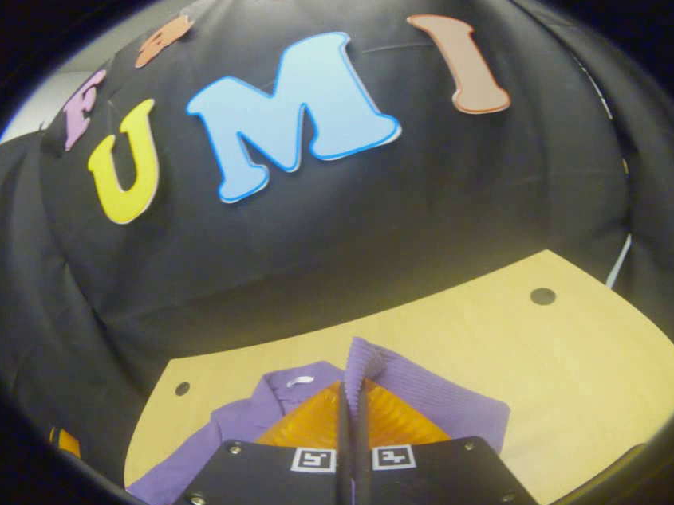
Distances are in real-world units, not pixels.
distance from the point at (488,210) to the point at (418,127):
22.5 cm
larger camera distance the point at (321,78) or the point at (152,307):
the point at (152,307)
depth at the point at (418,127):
36.9 cm
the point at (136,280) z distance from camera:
53.0 cm
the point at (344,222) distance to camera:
44.4 cm
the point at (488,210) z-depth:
43.2 cm
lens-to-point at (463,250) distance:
46.7 cm
